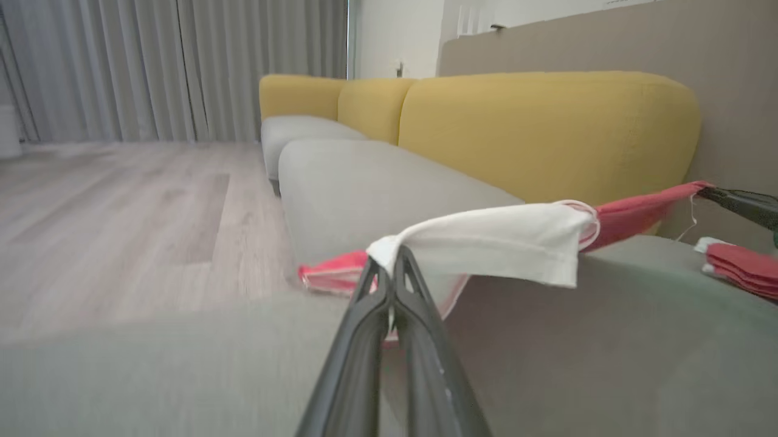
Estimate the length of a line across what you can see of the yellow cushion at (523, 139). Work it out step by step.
Physical size ≈ 110.7 cm
Endpoints: (398, 141), (697, 137)
Apparent size = √((697 - 398)² + (141 - 137)²) = 299 px
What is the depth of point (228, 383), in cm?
19.9
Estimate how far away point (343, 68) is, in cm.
322.9
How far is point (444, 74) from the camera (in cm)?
166.1
